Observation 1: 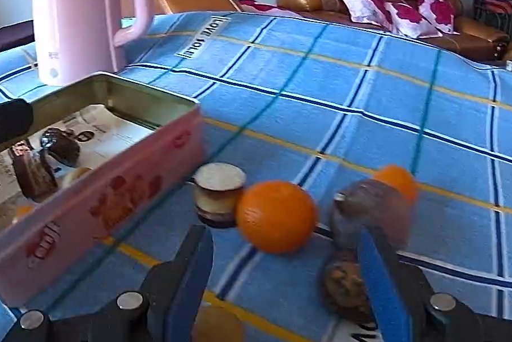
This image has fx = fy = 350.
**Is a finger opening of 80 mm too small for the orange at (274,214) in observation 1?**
nope

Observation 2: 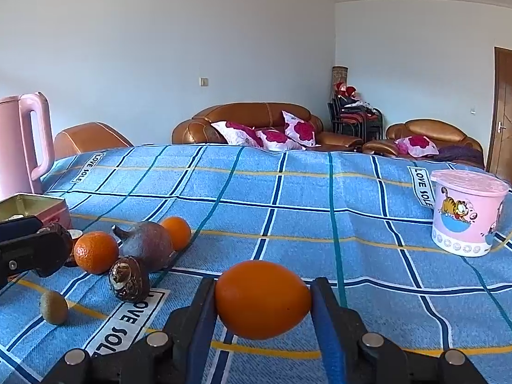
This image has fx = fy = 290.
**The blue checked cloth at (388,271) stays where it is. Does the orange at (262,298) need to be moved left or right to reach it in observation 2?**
right

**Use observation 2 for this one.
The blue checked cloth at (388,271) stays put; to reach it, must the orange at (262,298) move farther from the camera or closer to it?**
farther

